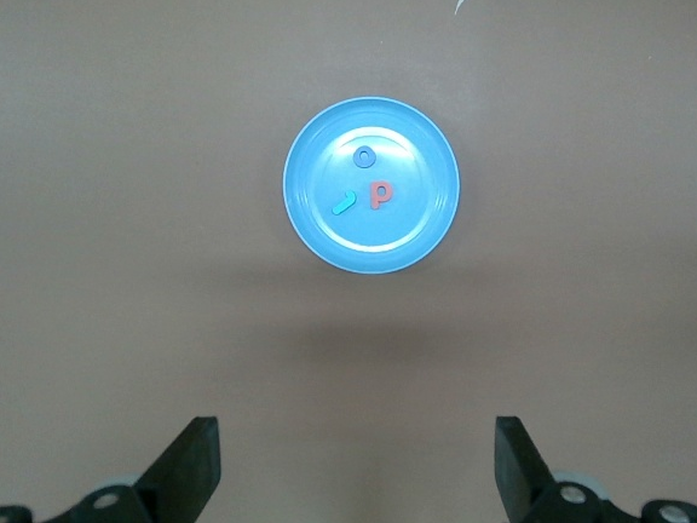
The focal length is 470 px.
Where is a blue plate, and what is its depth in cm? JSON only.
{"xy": [369, 178], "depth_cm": 54.1}
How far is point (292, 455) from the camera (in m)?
0.597
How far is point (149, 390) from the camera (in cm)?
57.6
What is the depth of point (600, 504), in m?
0.102
